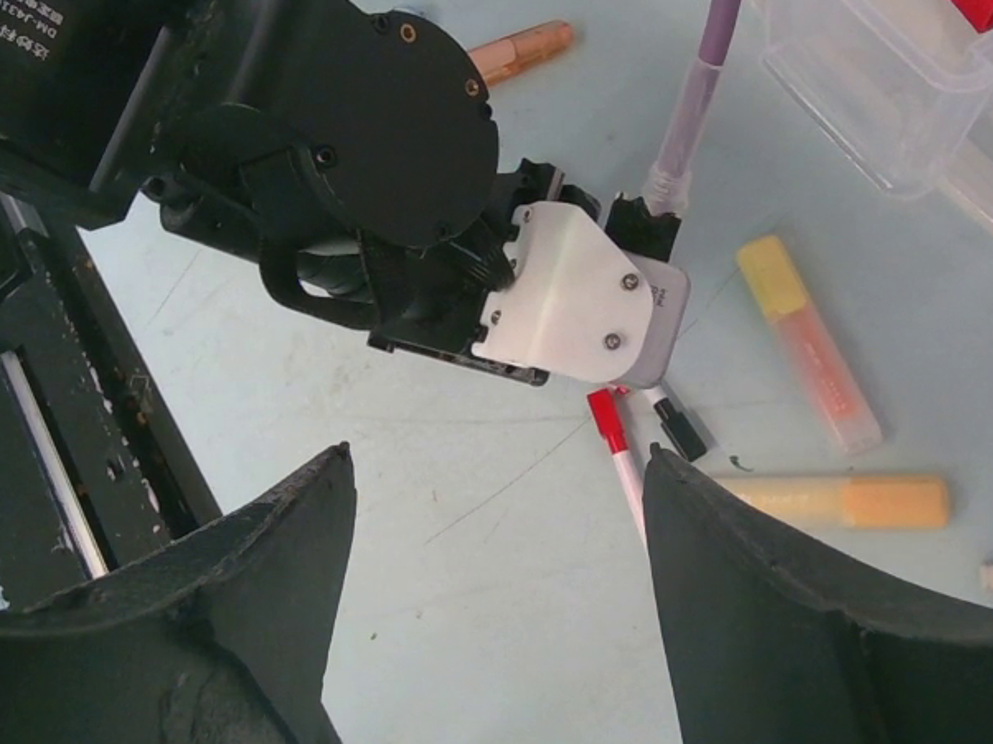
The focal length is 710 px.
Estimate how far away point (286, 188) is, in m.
0.178
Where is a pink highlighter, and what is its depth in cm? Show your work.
Position in the image: (764, 261)
Edge pixels: (754, 243), (864, 450)
Size in the image = √((864 - 754)² + (450 - 243)²) = 234 px
True size ≈ 11.5 cm
Depth = focal length × true size / size in the image = 710 × 11.5 / 234 = 34.9 cm
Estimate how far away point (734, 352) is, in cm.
36.8
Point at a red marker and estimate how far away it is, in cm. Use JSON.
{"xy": [594, 401], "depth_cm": 36.9}
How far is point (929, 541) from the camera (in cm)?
32.2
